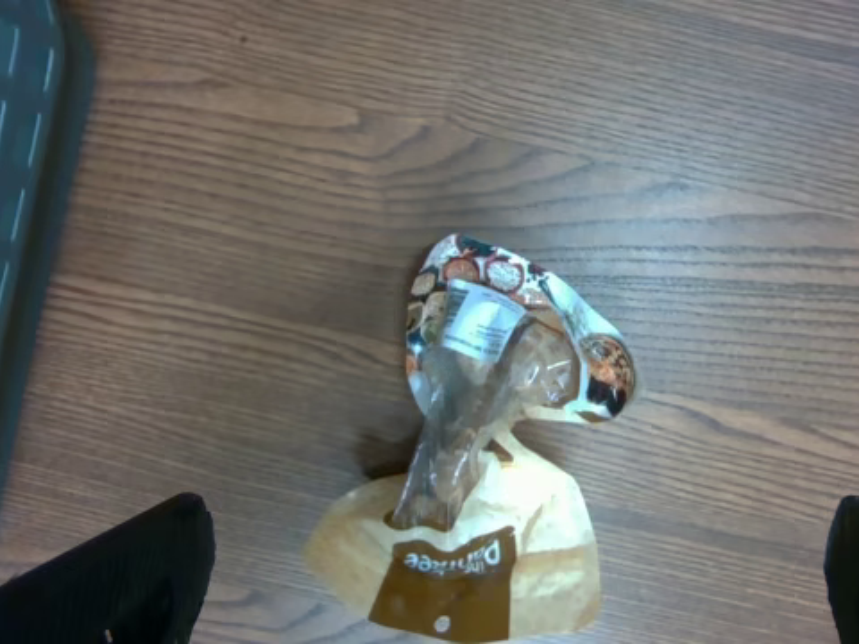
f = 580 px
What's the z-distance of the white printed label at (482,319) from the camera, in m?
0.289 m
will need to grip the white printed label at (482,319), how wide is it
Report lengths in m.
0.033 m
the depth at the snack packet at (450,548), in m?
0.288 m
